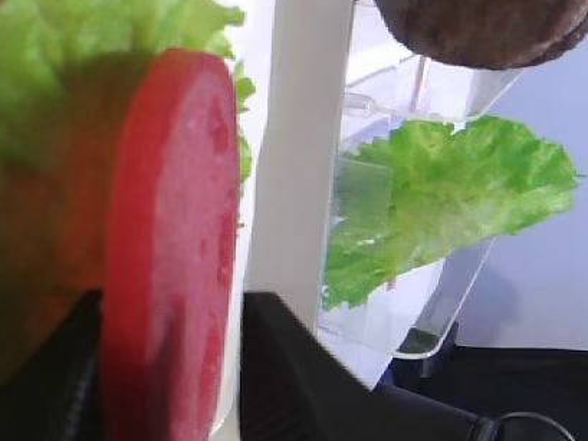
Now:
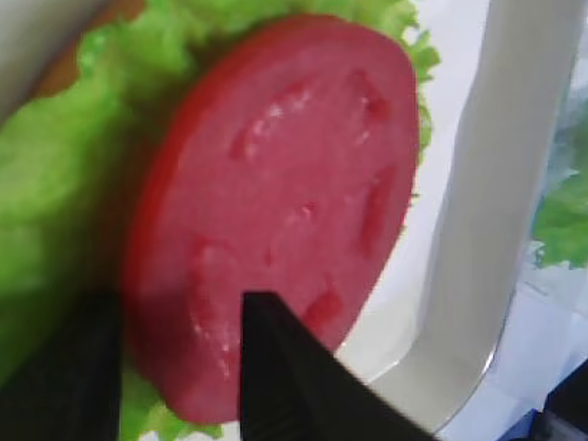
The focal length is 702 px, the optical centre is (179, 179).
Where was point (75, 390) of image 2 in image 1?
on the gripper
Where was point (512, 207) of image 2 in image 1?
[309, 244]
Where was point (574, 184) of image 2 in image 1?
[343, 229]
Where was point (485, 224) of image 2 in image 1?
[287, 264]
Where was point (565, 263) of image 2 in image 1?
[345, 304]
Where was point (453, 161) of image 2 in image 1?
[254, 207]
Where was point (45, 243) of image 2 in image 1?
out of view
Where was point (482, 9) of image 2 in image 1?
[266, 62]
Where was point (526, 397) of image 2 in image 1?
out of view
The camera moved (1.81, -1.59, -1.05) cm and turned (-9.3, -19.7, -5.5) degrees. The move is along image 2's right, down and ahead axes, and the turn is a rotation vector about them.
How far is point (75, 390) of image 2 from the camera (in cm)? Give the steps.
In image 1: it moves with the camera, so can't triangulate
Estimated depth ≈ 8.4 cm
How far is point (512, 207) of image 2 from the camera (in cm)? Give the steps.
In image 1: (309, 244)
Lens distortion: small
Without the rotation = (309, 244) rotated by (9.3, 19.7, 5.5) degrees = (584, 156)
Shift in x = 584 − 512 = 72 px
Pixels from centre = 584 − 179 = 405 px
Depth = (focal length × move right − pixels from centre × move ahead) ÷ shift = (702 × 1.81 − 405 × (-1.05)) ÷ 72 = (1270.62 − (-425.25)) ÷ 72 = 1695.87 ÷ 72 = 23.6 cm
